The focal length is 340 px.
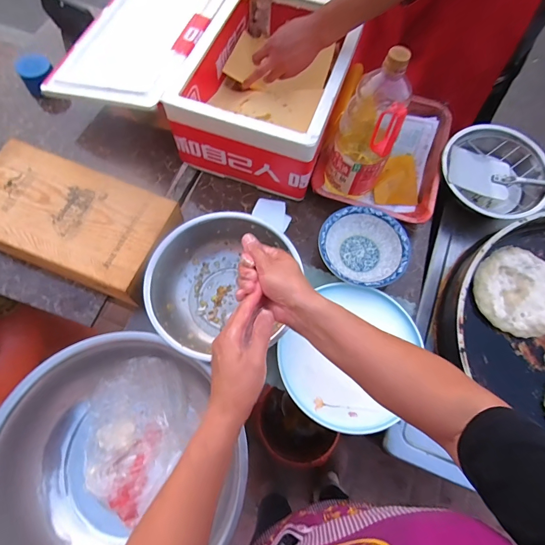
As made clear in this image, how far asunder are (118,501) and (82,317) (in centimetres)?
32.2

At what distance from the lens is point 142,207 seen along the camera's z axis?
611 millimetres

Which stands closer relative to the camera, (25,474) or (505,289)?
(25,474)

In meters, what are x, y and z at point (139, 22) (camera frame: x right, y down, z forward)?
(-0.291, -0.547, 0.739)

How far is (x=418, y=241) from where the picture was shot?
730 mm

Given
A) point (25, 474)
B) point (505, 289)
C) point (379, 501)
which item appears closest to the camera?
point (25, 474)

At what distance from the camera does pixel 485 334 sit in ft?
2.11

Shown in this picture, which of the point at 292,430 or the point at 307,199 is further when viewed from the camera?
the point at 292,430

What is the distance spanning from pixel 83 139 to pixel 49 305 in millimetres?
400

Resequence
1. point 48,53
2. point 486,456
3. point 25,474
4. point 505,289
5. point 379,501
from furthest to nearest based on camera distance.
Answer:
point 379,501, point 48,53, point 505,289, point 25,474, point 486,456

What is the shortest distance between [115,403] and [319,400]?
358mm

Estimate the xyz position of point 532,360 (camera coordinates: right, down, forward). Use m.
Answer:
(0.487, 0.165, 0.632)

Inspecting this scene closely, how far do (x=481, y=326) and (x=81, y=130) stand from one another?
0.96 m

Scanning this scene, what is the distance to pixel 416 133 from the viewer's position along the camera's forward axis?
0.81 m

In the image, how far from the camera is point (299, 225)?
0.73 m

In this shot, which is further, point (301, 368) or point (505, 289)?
point (505, 289)

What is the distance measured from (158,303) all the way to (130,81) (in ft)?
1.45

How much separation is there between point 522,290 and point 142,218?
73.8 cm

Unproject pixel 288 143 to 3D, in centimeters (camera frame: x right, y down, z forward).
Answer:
(2.8, -23.2, 60.8)

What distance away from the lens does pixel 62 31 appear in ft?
2.93

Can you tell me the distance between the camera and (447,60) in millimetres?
847

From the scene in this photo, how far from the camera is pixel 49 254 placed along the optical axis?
1.867 feet

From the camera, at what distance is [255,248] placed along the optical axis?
0.41 meters
